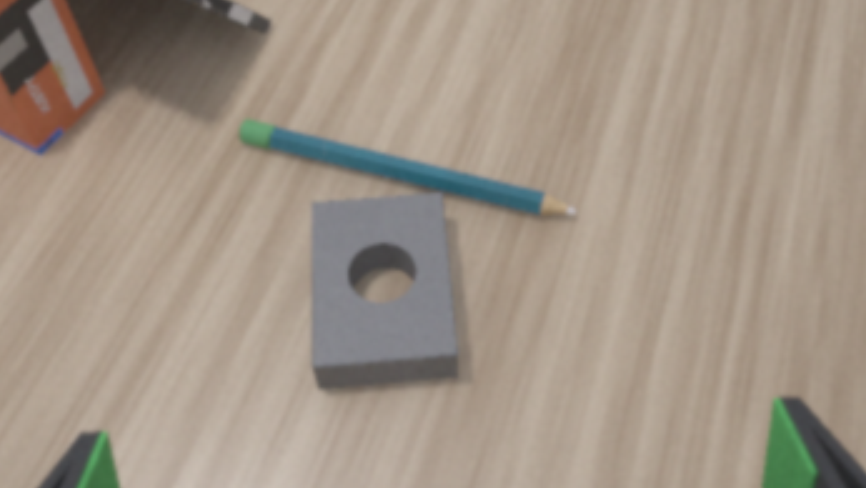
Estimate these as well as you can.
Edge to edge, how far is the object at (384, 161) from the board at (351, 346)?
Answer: about 0.8 centimeters
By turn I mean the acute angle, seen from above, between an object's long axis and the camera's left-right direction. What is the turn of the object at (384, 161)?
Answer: about 18 degrees
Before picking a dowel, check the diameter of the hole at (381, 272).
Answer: about 2.2 centimeters
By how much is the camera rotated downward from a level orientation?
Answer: about 58 degrees
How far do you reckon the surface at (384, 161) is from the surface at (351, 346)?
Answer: about 7.7 centimeters
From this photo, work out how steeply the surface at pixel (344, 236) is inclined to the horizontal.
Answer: about 0 degrees
